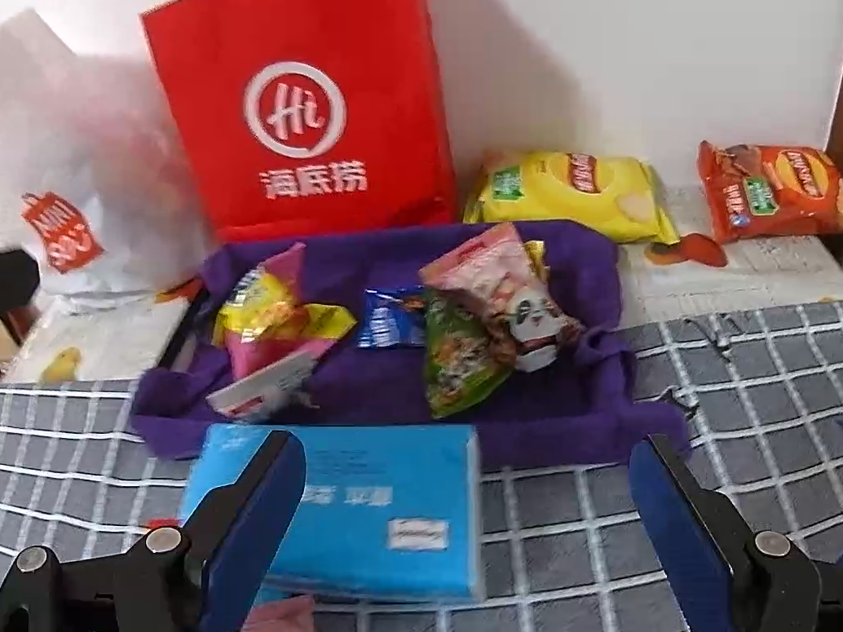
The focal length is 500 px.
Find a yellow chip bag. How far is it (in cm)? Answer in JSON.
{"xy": [573, 188], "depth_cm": 44.2}
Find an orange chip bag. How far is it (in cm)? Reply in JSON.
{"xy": [777, 192], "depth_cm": 43.2}
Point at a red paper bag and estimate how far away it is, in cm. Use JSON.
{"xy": [304, 95], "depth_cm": 35.0}
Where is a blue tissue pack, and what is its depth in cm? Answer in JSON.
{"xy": [361, 510], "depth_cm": 21.7}
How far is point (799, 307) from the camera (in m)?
0.351
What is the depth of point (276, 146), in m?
0.382
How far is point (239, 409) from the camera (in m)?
0.272
